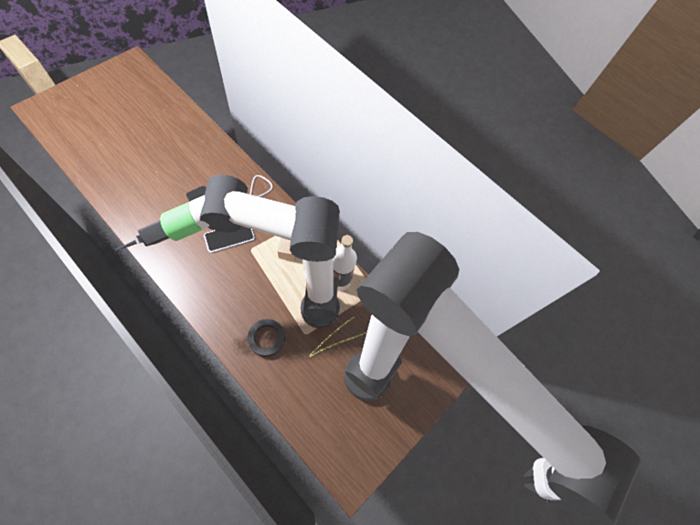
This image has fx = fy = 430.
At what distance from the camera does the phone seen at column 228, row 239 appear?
Approximately 4.8 ft
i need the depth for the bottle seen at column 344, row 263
Approximately 4.1 ft
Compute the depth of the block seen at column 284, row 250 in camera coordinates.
Approximately 4.6 ft
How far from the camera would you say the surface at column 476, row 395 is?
Approximately 7.4 ft
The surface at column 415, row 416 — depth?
Approximately 4.2 ft
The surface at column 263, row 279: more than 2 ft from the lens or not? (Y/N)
Y
